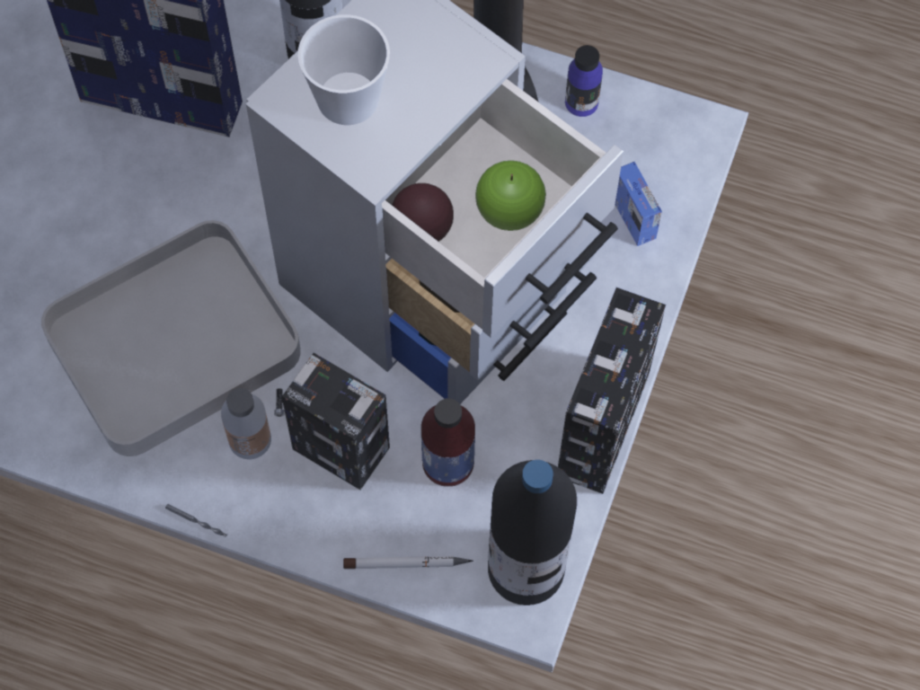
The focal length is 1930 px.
Prompt: Is the ball at [426, 208] at a shallower depth than the point at [216, 293]? True or false?
Response: true

Prompt: What's the camera depth reading for the box at [609, 389] (meters)?
Response: ~2.07 m

Prompt: From the viewpoint of this shot, is the point at [531, 605] under 5 m away? True or false?
Response: true

Prompt: Of the point at [708, 401] and the point at [123, 319], which lies nearer to the camera?
Response: the point at [123, 319]

